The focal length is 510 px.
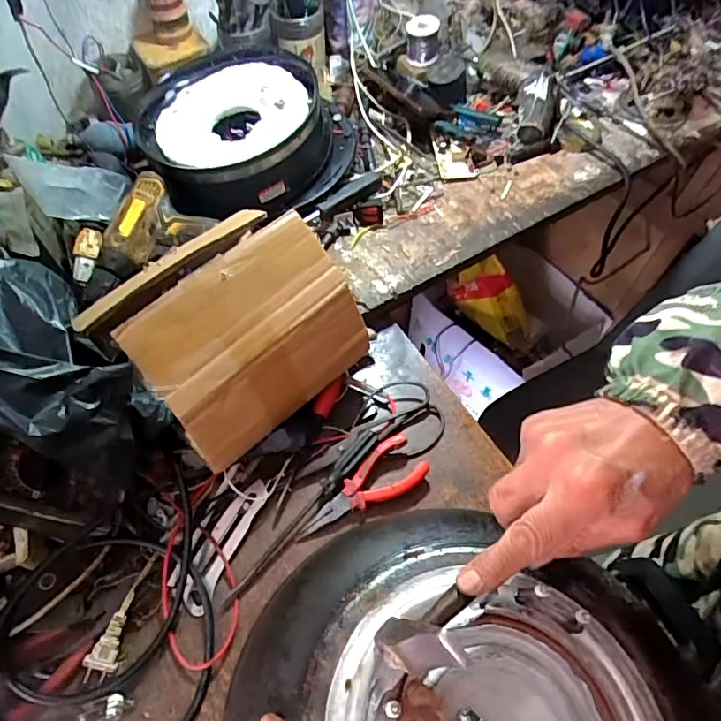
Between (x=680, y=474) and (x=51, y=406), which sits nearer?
(x=680, y=474)

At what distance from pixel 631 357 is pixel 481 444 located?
24.1cm

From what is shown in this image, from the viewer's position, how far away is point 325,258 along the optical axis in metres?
0.48

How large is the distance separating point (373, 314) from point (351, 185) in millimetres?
195

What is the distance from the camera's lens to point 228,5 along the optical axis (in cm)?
82.0

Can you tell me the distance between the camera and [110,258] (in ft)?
1.94

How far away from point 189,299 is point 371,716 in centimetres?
33.2

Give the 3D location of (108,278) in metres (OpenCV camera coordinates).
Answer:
(-0.297, -0.096, 0.587)

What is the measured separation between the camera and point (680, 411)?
298 mm

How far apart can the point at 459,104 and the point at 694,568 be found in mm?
704

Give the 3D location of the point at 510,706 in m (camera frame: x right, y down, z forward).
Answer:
(0.088, 0.204, 0.294)

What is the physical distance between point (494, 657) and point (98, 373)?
0.34 metres

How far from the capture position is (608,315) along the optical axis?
1.29 metres

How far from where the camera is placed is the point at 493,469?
53.5 centimetres

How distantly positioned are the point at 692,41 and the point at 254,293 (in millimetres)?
999

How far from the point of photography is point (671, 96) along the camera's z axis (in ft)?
2.63

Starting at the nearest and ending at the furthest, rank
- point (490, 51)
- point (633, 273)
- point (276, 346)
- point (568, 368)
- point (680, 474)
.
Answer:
point (680, 474) < point (276, 346) < point (490, 51) < point (568, 368) < point (633, 273)

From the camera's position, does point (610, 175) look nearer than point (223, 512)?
No

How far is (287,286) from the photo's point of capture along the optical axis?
1.518 ft

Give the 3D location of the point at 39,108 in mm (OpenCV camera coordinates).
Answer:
(-509, -398, 798)

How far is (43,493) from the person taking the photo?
43.5cm

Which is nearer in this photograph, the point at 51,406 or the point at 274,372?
the point at 51,406

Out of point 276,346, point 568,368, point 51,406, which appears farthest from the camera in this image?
point 568,368
